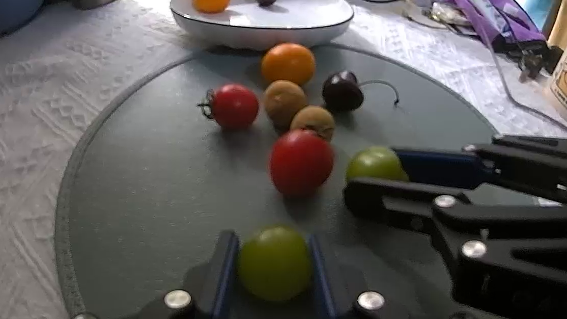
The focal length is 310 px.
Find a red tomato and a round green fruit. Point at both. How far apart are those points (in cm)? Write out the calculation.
Red tomato: pixel (303, 158), depth ≈ 13.8 cm
Round green fruit: pixel (274, 268), depth ≈ 10.4 cm
Gap in the image plane ≈ 4.1 cm
Depth gap = 13.8 - 10.4 = 3.4 cm
Straight-line distance = √(gap in the image plane² + depth gap²) = √(4.1² + 3.4²) = 5.3 cm
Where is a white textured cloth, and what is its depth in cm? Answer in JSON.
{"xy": [23, 116], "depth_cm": 17.6}
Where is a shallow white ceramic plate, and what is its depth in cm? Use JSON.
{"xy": [305, 15], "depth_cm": 31.0}
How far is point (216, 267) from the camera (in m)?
0.094
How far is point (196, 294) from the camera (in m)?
0.084
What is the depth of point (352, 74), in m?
0.197
